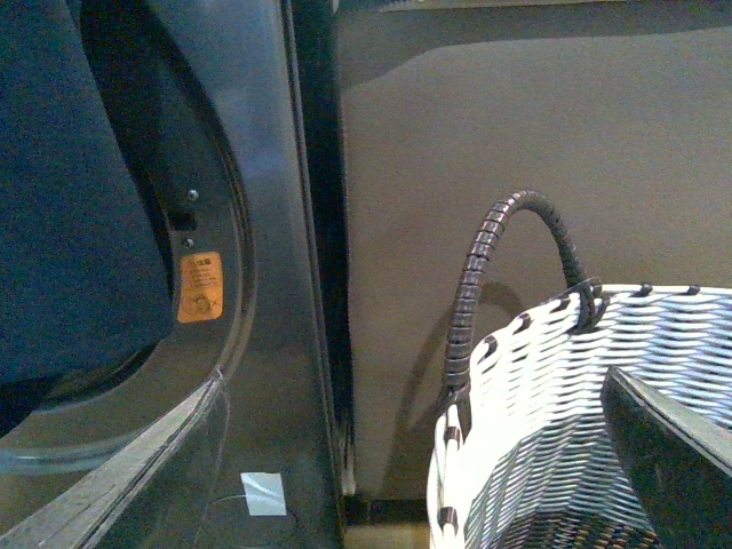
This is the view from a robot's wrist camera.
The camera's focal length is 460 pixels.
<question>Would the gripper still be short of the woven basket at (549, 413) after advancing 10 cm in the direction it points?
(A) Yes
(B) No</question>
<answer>A</answer>
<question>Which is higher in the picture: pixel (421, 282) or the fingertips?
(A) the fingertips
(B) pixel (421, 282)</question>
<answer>B</answer>
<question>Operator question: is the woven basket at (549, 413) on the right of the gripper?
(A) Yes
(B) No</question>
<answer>A</answer>
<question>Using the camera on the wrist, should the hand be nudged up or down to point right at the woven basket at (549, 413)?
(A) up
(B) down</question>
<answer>B</answer>
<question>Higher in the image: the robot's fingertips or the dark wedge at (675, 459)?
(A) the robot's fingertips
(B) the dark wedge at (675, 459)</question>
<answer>A</answer>
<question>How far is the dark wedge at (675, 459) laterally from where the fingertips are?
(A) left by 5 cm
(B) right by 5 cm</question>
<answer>B</answer>
